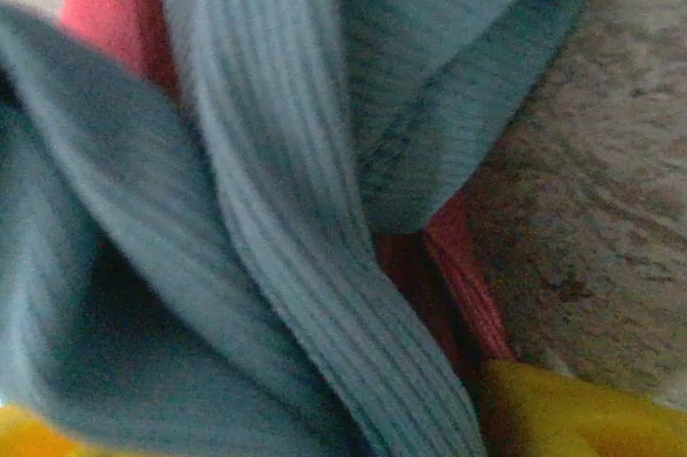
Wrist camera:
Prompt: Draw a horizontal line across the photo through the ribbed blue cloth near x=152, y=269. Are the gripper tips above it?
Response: No.

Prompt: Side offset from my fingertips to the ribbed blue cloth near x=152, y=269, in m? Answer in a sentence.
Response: The off-center distance of the ribbed blue cloth near x=152, y=269 from the gripper centerline is 0.018 meters to the left.

